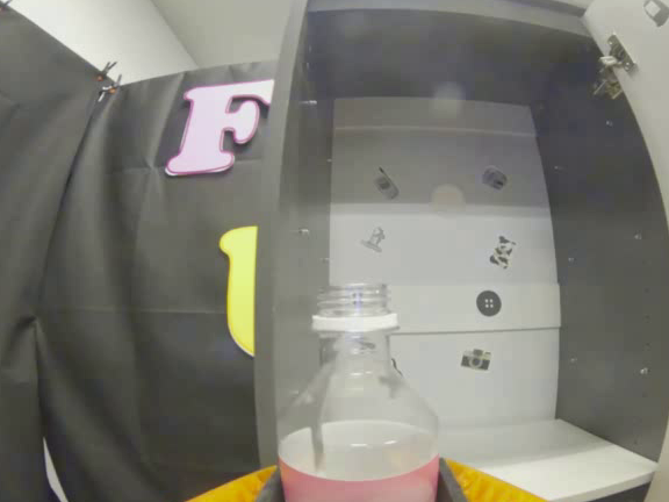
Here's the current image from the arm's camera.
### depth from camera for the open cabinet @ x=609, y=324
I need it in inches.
Around 14.2 inches

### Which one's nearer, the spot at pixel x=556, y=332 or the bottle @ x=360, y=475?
The bottle @ x=360, y=475

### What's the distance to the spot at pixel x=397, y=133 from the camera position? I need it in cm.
Around 62.6 centimeters

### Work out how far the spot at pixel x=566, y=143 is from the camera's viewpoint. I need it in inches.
Around 18.7 inches

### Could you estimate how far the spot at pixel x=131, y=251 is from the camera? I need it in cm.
Around 83.1 centimeters

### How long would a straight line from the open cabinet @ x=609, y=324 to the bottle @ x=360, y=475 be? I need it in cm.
Around 43.0 centimeters

